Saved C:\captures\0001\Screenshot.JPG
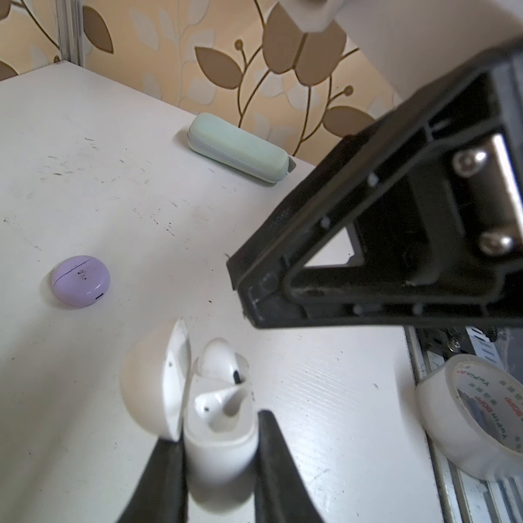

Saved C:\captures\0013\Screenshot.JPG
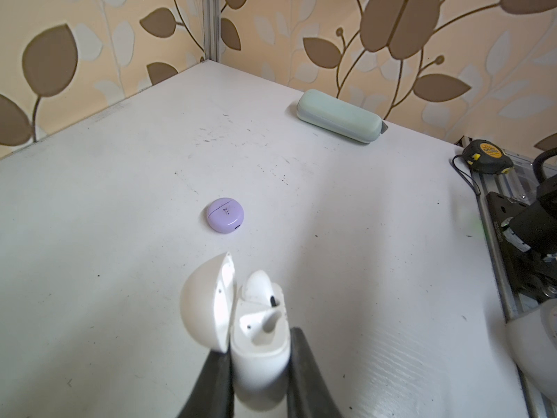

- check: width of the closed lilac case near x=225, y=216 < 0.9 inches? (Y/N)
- N.
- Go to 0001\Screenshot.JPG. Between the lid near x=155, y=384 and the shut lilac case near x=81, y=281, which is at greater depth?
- The shut lilac case.
